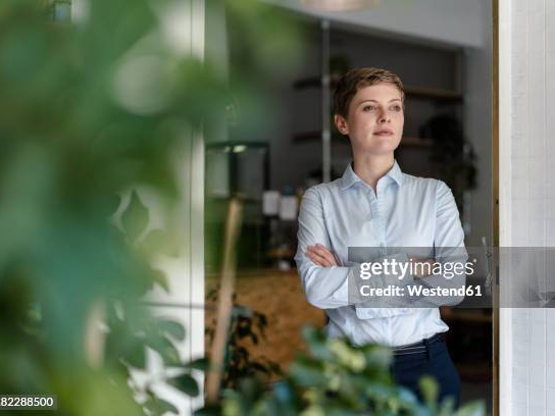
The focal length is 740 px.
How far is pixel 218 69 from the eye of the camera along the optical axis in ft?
1.00

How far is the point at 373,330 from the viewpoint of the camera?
2440 millimetres

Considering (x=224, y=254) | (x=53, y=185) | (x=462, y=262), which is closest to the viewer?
(x=53, y=185)

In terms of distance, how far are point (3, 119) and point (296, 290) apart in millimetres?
2192

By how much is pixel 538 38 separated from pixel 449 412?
2579 mm

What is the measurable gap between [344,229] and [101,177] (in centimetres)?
222

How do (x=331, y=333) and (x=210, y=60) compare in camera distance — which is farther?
(x=331, y=333)

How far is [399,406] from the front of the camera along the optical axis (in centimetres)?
88

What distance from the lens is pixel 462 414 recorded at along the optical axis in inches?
32.3

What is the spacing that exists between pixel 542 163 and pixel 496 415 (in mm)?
1084

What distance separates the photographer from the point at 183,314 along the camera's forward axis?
6.08 feet

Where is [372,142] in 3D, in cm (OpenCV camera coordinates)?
(32, -22, 250)

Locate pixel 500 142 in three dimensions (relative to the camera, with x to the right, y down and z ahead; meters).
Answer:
(0.95, -0.28, 3.15)

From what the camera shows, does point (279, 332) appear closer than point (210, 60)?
No

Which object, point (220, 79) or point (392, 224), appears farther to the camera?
point (392, 224)

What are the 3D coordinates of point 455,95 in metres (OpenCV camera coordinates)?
(1.04, -0.66, 4.32)

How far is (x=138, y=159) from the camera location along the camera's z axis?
29 centimetres

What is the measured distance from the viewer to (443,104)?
3840mm

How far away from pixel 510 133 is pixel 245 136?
2821 millimetres

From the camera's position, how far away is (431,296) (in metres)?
2.63

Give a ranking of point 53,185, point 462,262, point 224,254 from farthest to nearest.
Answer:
point 462,262 > point 224,254 > point 53,185

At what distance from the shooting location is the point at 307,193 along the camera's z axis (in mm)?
2573

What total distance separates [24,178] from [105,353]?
0.34 feet
